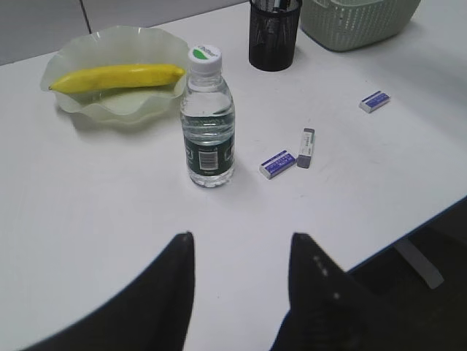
Operator: How long is the banana, in centimeters? Digits only.
Robot: 18.2
Operator: How much jaw opening does the banana require, in centimeters? Digits only.
Robot: 3.2
Operator: Looking at the bottle, how wide is it, in centimeters? Digits only.
Robot: 5.5
